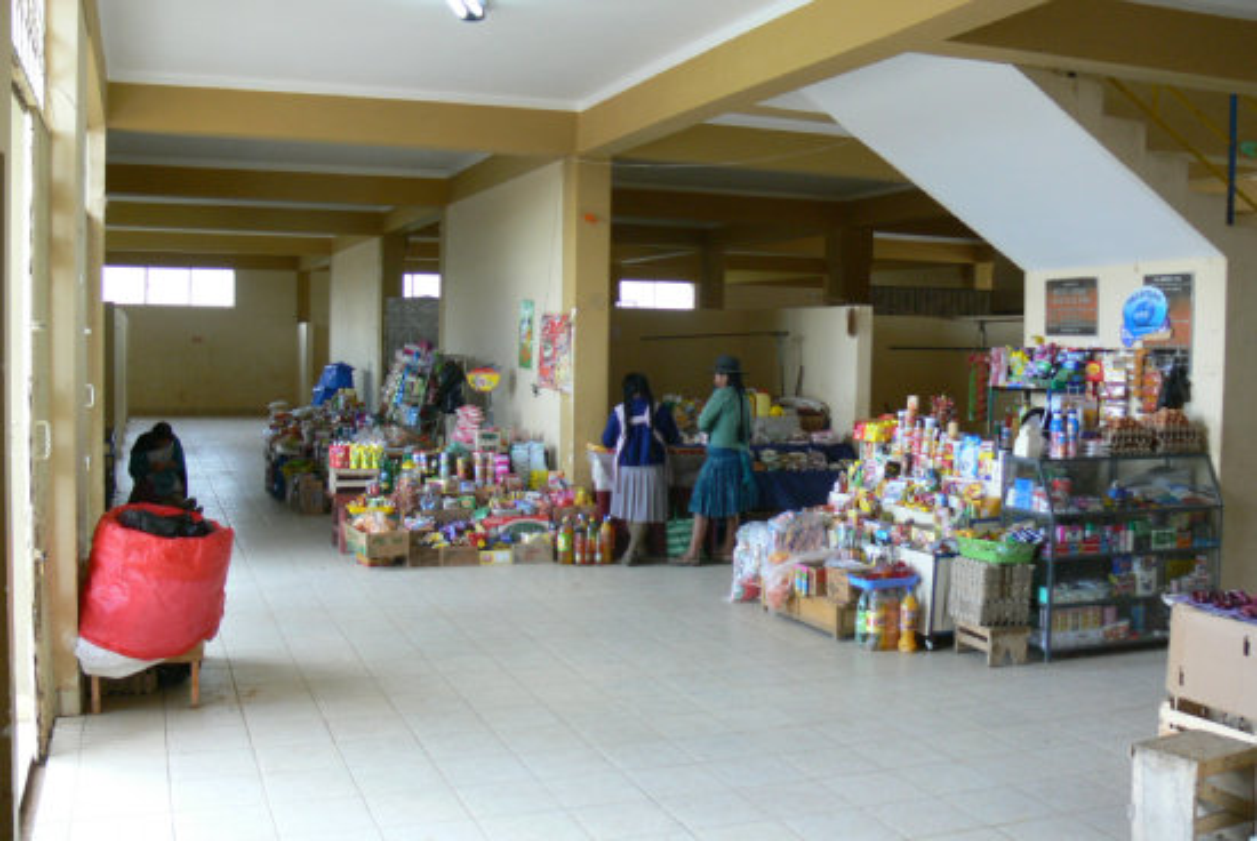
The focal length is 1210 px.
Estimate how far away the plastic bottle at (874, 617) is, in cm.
734.8
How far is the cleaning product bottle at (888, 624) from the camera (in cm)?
738.3
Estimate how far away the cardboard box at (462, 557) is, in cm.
995.7
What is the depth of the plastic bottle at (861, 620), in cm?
741.0
